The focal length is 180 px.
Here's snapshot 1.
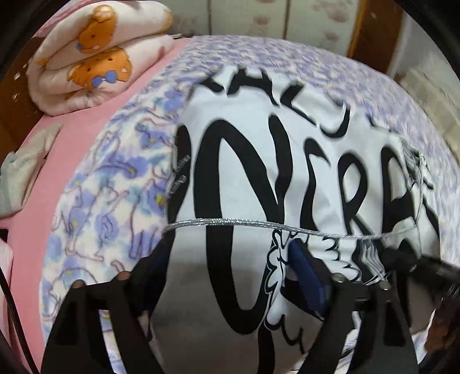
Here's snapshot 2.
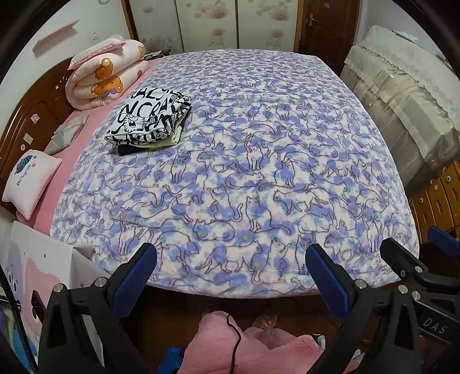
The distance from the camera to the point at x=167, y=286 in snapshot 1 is 79 millimeters.
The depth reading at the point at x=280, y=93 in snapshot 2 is 745 millimeters.
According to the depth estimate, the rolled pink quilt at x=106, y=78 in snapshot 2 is 763 millimeters from the camera.
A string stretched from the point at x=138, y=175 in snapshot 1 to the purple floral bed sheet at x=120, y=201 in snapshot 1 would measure 38 millimeters.
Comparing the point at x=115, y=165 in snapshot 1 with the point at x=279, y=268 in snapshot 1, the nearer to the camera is the point at x=279, y=268 in snapshot 1.
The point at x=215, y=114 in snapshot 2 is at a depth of 679 millimeters.
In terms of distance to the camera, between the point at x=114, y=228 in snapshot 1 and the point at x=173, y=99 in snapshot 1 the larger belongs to the point at x=173, y=99 in snapshot 1.
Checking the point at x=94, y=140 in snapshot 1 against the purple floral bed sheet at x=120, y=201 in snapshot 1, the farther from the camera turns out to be the point at x=94, y=140 in snapshot 1.
